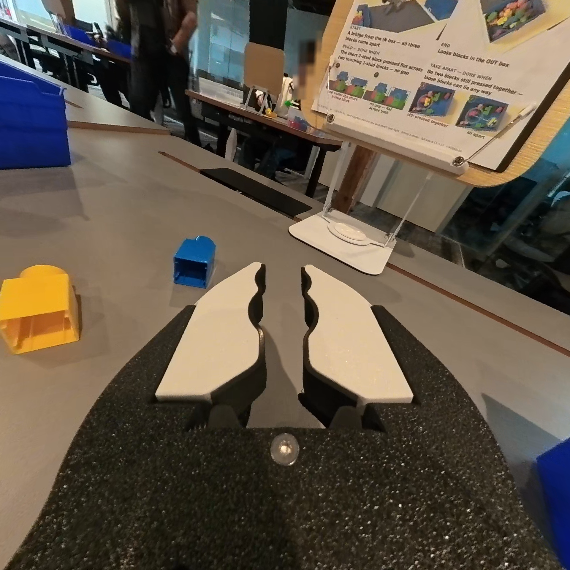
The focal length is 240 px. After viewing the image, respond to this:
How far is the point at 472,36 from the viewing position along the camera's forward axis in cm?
29.7

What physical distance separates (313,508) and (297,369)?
0.160 metres

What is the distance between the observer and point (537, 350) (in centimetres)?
31.9

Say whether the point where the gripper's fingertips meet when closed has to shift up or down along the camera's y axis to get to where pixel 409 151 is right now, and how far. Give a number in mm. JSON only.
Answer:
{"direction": "up", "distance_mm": 174}

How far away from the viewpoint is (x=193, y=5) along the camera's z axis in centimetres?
206.6

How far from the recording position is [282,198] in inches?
21.28

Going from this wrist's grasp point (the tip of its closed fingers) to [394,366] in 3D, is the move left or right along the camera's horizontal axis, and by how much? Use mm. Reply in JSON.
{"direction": "right", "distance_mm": 33}

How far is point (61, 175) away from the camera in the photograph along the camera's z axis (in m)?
0.350

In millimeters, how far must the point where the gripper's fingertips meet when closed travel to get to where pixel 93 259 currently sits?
208

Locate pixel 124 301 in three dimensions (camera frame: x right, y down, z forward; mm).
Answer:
(-137, 14, 204)

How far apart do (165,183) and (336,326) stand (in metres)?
0.458

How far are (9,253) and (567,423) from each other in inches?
21.24

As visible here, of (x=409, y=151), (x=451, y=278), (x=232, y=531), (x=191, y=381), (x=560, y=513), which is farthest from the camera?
(x=451, y=278)

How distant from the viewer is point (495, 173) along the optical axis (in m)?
0.310

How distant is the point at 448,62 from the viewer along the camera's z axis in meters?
0.311

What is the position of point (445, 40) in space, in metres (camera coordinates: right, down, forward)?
(0.207, -0.315, 0.309)

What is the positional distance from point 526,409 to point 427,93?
1.293 ft

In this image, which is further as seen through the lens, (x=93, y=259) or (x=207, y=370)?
(x=93, y=259)

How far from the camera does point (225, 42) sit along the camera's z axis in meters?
3.854

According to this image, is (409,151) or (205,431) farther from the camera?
(409,151)

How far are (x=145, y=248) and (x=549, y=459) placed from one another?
15.80 inches

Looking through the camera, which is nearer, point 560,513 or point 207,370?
point 207,370

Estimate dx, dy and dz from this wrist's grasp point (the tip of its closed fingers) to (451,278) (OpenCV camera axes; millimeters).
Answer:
(304, -2, 293)

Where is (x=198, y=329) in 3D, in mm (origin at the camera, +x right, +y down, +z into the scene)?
(-30, 15, 83)

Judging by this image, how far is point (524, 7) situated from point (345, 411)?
487 mm

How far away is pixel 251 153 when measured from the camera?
210.7 cm

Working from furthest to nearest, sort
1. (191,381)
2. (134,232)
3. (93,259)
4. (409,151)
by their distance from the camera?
(409,151)
(134,232)
(93,259)
(191,381)
